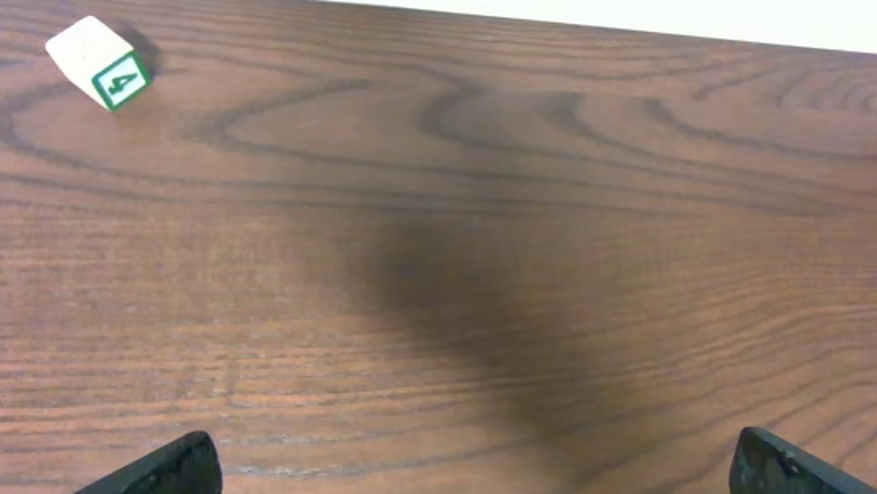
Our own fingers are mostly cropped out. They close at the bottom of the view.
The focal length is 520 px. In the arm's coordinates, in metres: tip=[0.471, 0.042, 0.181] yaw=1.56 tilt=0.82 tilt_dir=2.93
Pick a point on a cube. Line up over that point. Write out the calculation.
Cube: pixel (98, 61)
Spot straight below the gripper: (393, 481)
Error right in the picture ≈ -0.168 m
Error up in the picture ≈ 0.205 m
Picture right, in the arm's axes = (cos(yaw), sin(yaw)) = (cos(1.56), sin(1.56)) = (0.011, 1.000)
Picture up, in the arm's axes = (-sin(yaw), cos(yaw)) = (-1.000, 0.011)
Move = error right × picture right + error up × picture up = -0.168 × (0.011, 1.000) + 0.205 × (-1.000, 0.011) = (-0.207, -0.166) m
Target = tip + move = (0.471, 0.042) + (-0.207, -0.166) = (0.264, -0.124) m
Distance to move = √((-0.207)² + (-0.166)²) = 0.265 m
Already lined up (within 0.02 m)? 0.265 ≥ 0.02, so no
